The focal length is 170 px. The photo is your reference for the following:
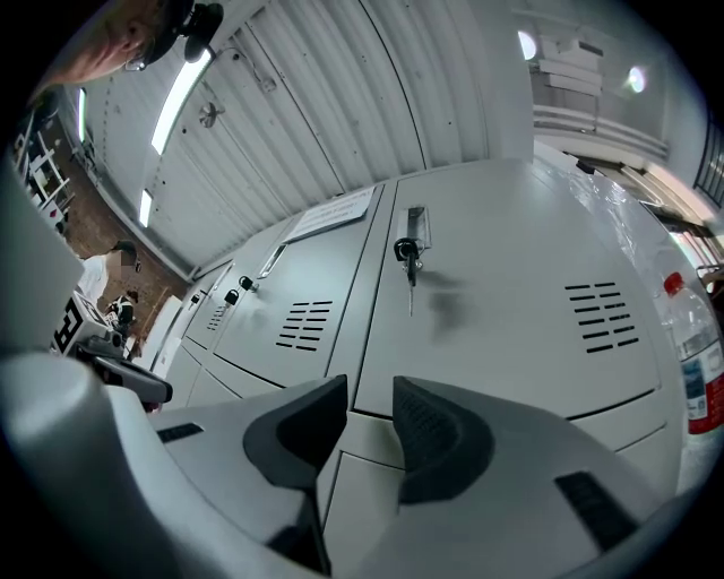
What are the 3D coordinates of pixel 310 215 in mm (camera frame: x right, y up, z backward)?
(-148, 204, -415)

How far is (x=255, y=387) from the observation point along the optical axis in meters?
0.160

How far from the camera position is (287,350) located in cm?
17.5

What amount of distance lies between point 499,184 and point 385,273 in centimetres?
24.1

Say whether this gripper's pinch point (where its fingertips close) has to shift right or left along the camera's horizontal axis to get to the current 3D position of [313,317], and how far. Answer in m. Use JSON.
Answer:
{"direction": "left", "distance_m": 0.053}

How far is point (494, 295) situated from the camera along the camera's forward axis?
0.400ft

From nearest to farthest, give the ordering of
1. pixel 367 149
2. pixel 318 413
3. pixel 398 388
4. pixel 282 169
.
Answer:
pixel 318 413, pixel 398 388, pixel 367 149, pixel 282 169

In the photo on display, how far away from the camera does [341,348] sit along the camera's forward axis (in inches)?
5.95

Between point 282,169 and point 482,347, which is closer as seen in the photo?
point 482,347

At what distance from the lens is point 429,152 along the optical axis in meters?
1.033

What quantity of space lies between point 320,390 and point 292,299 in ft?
0.553

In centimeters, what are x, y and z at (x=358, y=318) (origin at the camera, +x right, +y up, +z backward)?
(-0.9, -2.5, -16.4)

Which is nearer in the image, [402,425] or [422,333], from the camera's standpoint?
[402,425]

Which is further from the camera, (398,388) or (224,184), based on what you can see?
(224,184)

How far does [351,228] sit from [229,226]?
9.056 ft

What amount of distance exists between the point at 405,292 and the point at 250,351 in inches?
8.40

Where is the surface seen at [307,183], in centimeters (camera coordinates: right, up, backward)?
(-56.9, 104.2, -142.0)

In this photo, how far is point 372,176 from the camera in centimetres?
129.4

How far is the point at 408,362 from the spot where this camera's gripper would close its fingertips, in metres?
0.041

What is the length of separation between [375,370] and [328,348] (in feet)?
0.170

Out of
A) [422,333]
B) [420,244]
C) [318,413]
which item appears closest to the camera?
[318,413]

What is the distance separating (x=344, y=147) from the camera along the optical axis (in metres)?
1.112

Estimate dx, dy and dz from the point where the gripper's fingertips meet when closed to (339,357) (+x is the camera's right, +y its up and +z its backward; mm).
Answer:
(-17, -5, -39)

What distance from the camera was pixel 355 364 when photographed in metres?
0.137

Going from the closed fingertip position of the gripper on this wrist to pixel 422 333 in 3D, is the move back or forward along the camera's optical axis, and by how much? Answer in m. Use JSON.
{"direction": "forward", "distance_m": 0.024}

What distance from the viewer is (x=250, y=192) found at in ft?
5.043

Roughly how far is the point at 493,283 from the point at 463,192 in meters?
0.179
